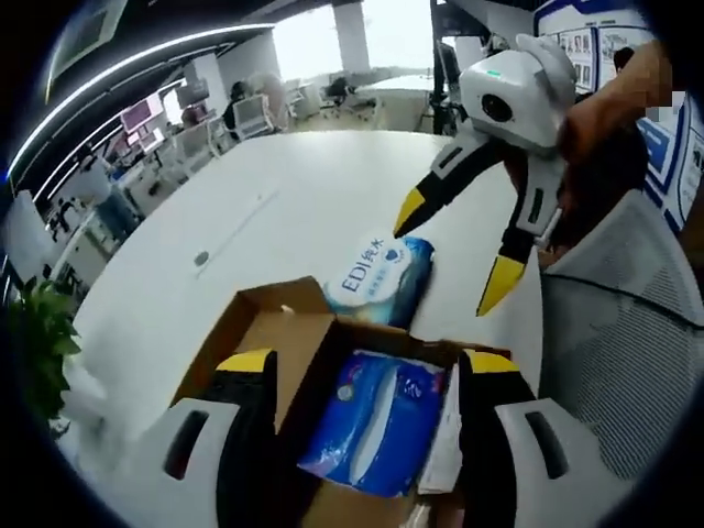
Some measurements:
How much farther away does the surface at column 415, row 152 sit than the surface at column 541, row 238?
around 47 centimeters

For my depth test, please say which of the surface at column 320, row 234 and the surface at column 270, row 210 is the farther object.
the surface at column 270, row 210

How far away from the viewer does the surface at column 398, row 119 sit?
around 224 centimeters

